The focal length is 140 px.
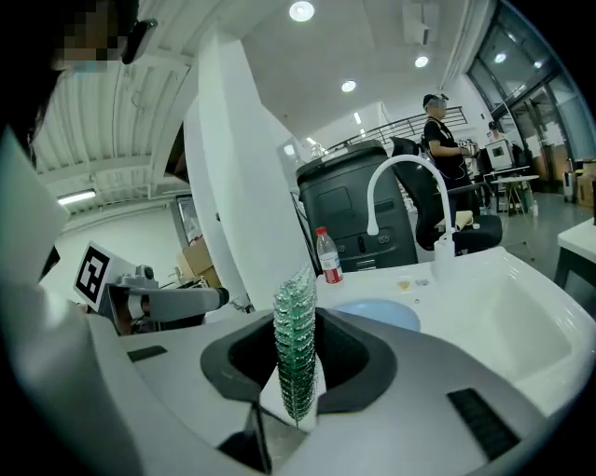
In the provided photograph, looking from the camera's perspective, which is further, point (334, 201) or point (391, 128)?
point (391, 128)

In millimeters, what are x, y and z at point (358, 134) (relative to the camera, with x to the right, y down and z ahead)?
(2292, -3948, 4392)

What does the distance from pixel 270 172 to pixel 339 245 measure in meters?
0.497

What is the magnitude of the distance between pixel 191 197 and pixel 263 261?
7.101 ft

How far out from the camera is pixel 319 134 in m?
5.073

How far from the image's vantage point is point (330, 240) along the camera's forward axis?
1.460 feet

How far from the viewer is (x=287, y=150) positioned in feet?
6.054

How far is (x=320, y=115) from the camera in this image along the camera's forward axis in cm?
427.0

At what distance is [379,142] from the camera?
1.764ft

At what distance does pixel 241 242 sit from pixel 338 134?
20.529 ft

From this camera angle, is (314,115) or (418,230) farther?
(314,115)

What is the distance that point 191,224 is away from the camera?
177.3 centimetres

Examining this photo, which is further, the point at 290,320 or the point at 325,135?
the point at 325,135

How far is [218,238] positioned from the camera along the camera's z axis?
118.8 cm

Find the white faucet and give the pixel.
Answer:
[445,250]

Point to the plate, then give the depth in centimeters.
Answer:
(378, 315), 29.3 centimeters

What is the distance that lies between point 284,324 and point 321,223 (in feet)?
2.337

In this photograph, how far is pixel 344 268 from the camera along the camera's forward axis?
75.3 centimetres

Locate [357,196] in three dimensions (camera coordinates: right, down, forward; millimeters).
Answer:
(292, -207, 643)
